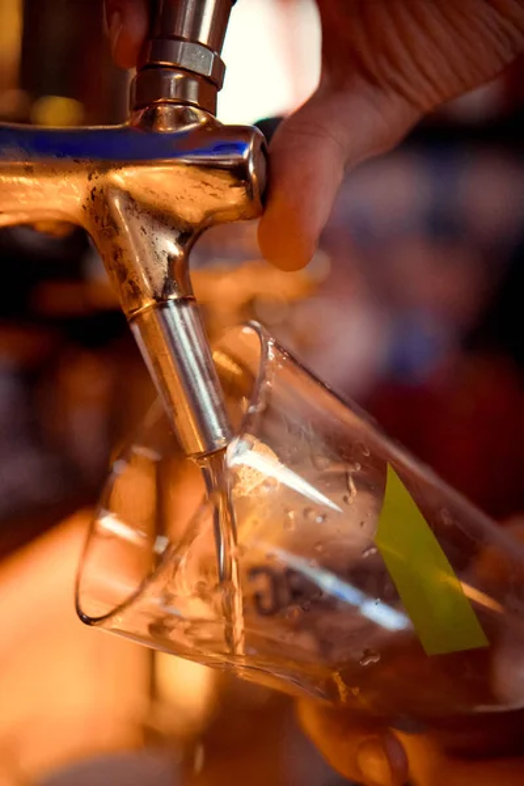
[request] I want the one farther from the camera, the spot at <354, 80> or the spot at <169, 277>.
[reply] The spot at <354, 80>
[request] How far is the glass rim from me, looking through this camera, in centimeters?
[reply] 29.8 cm
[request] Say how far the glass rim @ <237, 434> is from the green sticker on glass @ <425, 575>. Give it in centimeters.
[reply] 6.4 cm
